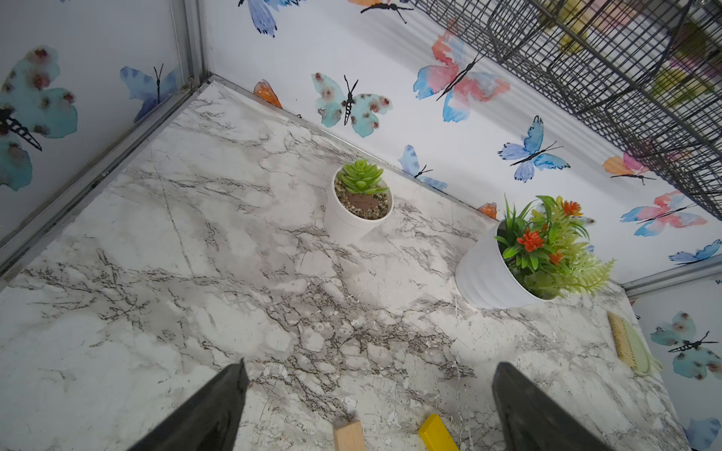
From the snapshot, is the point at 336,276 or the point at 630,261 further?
the point at 630,261

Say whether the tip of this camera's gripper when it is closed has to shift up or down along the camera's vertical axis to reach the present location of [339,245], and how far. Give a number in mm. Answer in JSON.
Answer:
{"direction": "up", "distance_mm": 27}

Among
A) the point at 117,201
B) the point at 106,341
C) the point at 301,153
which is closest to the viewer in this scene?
the point at 106,341

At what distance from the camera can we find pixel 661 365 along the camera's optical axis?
618mm

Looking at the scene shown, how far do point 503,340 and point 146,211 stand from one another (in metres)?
0.57

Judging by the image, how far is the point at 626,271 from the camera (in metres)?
0.69

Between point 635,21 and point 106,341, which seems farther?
point 635,21

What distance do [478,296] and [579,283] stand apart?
0.445ft

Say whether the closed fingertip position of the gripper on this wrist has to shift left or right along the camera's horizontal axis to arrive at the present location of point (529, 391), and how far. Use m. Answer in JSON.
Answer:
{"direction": "right", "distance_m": 0.050}

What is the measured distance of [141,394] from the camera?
0.24 metres

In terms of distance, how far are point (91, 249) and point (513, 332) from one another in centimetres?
61.7

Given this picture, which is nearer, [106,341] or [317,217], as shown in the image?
[106,341]

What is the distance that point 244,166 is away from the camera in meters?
0.39

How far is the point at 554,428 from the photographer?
6.5 centimetres

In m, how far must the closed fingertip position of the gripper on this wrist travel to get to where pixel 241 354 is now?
0.24

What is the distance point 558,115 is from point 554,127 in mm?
21

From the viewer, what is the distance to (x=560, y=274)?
0.35m

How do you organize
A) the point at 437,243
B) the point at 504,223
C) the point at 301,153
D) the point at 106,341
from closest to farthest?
1. the point at 106,341
2. the point at 504,223
3. the point at 301,153
4. the point at 437,243

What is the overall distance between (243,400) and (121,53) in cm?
47.2

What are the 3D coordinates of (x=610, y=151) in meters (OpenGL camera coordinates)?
(0.459, 0.138, -0.470)

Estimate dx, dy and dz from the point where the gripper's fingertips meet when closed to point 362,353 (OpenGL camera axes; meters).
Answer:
(-0.002, -0.103, -0.241)

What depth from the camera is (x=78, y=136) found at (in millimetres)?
327

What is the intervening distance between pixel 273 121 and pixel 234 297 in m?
0.30

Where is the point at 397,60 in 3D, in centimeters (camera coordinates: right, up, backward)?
(5.5, 26.2, -41.6)

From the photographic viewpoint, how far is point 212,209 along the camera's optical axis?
0.34m

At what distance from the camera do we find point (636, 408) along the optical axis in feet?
1.66

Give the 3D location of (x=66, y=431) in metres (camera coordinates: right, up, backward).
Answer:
(-0.248, -0.156, -0.209)
